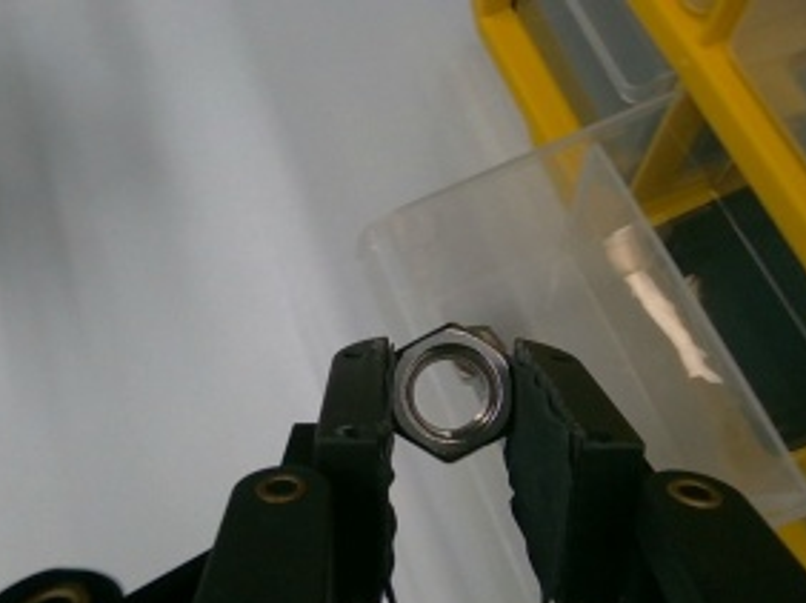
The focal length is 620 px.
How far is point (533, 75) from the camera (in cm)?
28.6
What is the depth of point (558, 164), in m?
0.19
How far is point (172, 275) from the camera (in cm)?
30.2
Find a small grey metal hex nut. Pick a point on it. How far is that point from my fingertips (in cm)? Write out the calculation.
Where the fingertips would meet: pixel (437, 378), depth ~ 11.2 cm
Small grey metal hex nut: pixel (467, 347), depth ~ 9.5 cm
Forward = object depth - fingertip depth = 9.5 - 11.2 = -1.7 cm
Right of the fingertips ~ 0.3 cm
Down from the fingertips ~ -0.6 cm
Total distance = sqrt(forward**2 + right**2 + down**2) = sqrt((-1.7)**2 + 0.3**2 + (-0.6)**2) = 1.8 cm
